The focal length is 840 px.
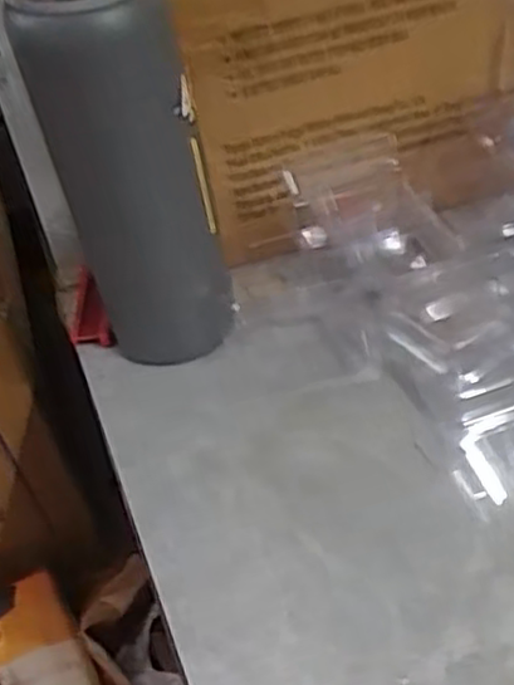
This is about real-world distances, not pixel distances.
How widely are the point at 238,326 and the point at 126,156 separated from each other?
5.45 inches

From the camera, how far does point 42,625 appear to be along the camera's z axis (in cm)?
75.0

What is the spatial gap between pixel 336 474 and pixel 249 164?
230mm

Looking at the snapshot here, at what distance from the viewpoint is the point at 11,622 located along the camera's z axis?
2.454 feet

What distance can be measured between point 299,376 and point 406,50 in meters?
0.22

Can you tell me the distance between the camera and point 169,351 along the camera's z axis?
1.892 ft

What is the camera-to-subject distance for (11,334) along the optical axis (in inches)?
25.76

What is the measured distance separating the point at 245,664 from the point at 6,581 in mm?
492

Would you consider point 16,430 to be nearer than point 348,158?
No

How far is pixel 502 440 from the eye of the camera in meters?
0.46

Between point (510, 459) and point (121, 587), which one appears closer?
point (510, 459)

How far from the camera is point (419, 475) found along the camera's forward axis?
45.8 cm

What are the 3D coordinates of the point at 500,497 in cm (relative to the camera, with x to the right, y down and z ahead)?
(13.1, 8.3, 43.6)

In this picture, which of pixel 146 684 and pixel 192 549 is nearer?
pixel 192 549

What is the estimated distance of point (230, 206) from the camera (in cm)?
60.4

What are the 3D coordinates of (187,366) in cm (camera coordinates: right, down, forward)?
(-4.4, 1.7, 55.7)

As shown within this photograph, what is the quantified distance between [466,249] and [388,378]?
11.7 centimetres

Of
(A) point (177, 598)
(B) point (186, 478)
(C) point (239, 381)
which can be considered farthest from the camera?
(C) point (239, 381)

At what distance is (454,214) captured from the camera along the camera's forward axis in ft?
2.09

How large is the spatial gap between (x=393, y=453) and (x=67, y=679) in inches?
15.48

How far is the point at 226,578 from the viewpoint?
425mm

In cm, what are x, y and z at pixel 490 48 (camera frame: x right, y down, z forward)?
(15.5, -19.0, 57.2)

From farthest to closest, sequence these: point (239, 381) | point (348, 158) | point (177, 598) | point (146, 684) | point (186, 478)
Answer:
point (146, 684) > point (348, 158) > point (239, 381) > point (186, 478) > point (177, 598)
